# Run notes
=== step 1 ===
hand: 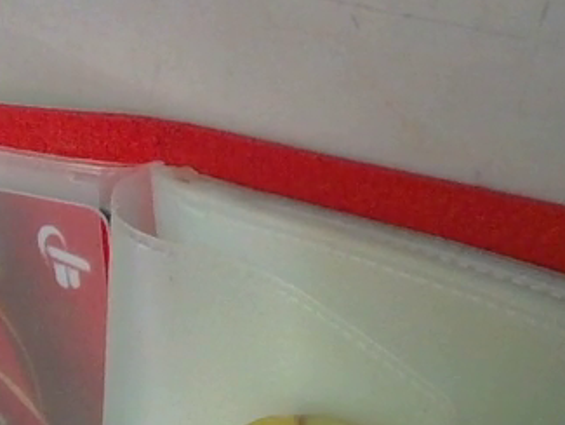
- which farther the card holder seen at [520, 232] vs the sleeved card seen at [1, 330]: The sleeved card
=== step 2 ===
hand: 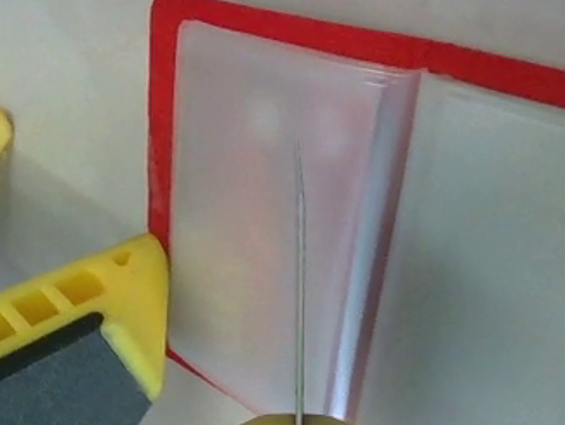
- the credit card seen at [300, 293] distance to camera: 169 mm
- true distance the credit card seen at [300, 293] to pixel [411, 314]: 29 mm
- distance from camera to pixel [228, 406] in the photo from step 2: 207 mm
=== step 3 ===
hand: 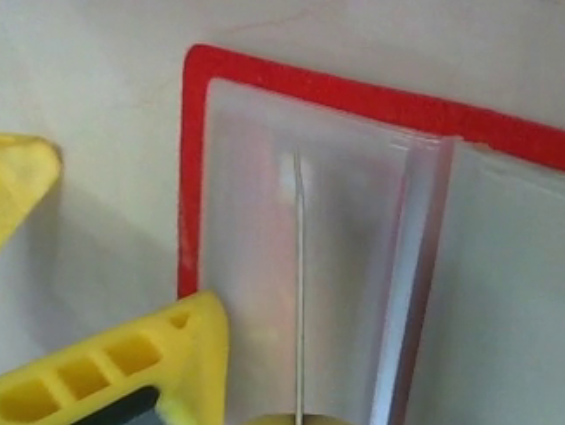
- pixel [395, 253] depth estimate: 140 mm
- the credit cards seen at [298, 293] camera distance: 160 mm
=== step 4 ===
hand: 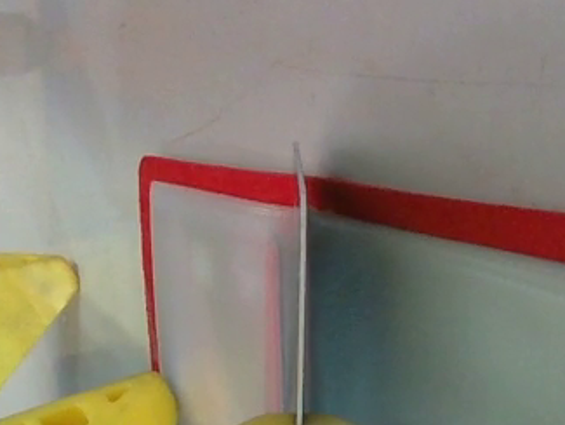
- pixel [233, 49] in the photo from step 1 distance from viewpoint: 86 mm
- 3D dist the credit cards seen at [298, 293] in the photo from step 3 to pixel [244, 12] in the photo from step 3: 66 mm
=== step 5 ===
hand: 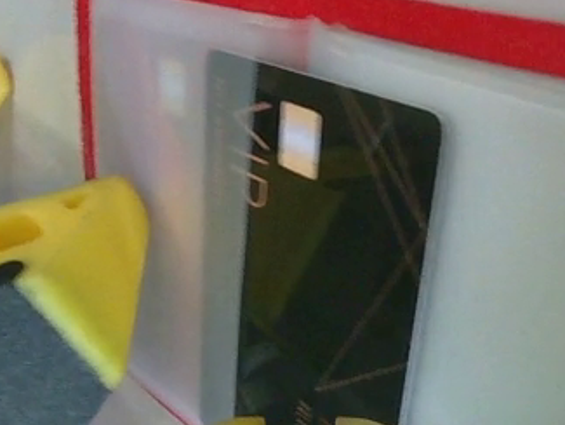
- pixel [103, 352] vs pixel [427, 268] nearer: Pixel [427, 268]
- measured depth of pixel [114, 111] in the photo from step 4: 217 mm
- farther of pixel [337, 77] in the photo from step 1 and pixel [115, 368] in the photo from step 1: Pixel [115, 368] in the photo from step 1
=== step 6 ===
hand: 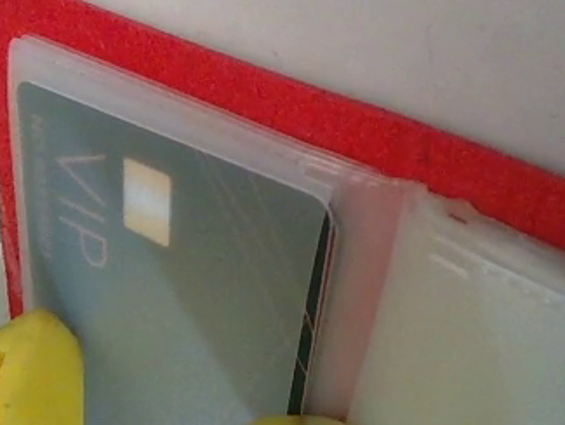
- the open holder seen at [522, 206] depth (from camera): 68 mm
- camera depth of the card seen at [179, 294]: 101 mm
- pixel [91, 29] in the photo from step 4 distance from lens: 226 mm
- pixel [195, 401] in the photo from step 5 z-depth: 172 mm
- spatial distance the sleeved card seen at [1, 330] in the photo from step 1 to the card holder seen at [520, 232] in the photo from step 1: 88 mm
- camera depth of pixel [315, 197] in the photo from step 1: 86 mm
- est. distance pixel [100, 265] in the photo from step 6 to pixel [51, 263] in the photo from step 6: 14 mm
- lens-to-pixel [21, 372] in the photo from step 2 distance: 143 mm
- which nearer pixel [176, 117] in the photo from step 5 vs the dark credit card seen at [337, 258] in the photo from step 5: The dark credit card seen at [337, 258] in the photo from step 5
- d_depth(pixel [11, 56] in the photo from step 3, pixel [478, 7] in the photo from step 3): 123 mm
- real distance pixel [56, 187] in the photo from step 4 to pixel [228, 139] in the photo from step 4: 133 mm
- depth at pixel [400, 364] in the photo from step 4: 120 mm
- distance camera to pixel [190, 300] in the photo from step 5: 163 mm
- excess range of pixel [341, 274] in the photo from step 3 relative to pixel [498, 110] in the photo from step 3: 31 mm
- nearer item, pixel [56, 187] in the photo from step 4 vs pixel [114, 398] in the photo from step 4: Pixel [114, 398] in the photo from step 4
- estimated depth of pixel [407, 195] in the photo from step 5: 106 mm
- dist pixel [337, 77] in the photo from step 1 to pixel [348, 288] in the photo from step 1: 25 mm
